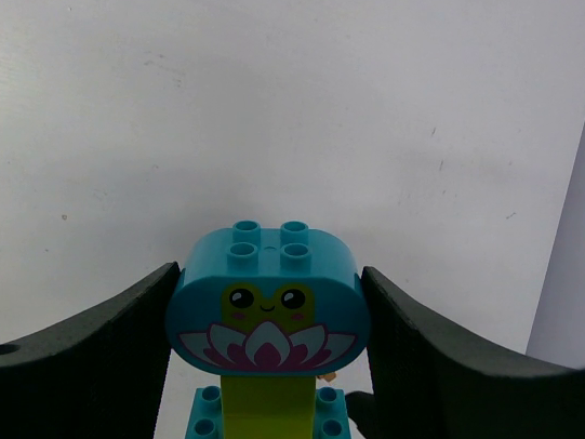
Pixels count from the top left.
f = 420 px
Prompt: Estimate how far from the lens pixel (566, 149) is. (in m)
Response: 0.543

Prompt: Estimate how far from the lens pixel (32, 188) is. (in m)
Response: 0.248

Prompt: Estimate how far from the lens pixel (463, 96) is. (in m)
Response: 0.427

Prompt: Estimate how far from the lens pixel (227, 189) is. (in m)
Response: 0.312

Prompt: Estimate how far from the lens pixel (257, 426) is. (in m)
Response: 0.143

